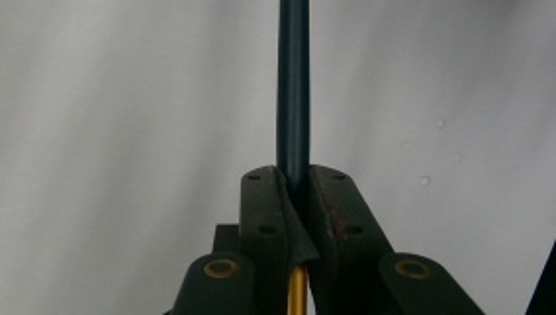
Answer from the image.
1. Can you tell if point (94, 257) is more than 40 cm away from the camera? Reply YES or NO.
NO
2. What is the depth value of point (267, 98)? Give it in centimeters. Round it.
16
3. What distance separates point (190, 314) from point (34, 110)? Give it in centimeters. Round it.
13
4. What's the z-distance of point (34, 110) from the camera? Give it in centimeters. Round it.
16
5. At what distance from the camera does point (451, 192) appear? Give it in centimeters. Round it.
17
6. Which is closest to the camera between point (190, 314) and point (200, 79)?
point (190, 314)
